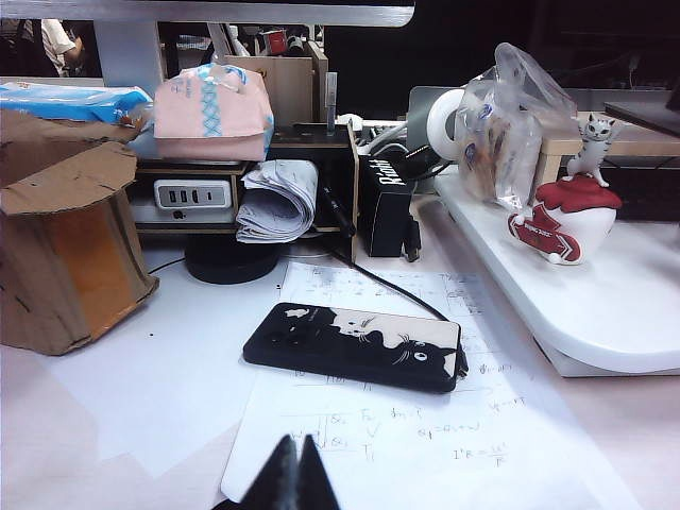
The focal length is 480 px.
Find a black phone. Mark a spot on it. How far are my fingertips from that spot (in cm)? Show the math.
Where the fingertips would meet: at (300, 441), depth ≈ 9.6 cm
Black phone: at (356, 344), depth ≈ 38.6 cm
Ahead = object depth − fingertip depth = 38.6 − 9.6 = 29.0 cm
Right of the fingertips ≈ 1.7 cm
Down from the fingertips ≈ 3.6 cm
Distance = √(ahead² + right² + down²) = √(29.0² + 1.7² + 3.6²) = 29.3 cm
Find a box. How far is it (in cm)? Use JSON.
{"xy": [64, 244], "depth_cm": 36.0}
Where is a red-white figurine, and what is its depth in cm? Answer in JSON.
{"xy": [563, 218], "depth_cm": 38.6}
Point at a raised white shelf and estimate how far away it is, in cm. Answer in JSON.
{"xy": [595, 308], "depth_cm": 36.7}
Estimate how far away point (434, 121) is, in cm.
60.8
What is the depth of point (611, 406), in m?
0.35
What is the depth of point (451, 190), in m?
0.60
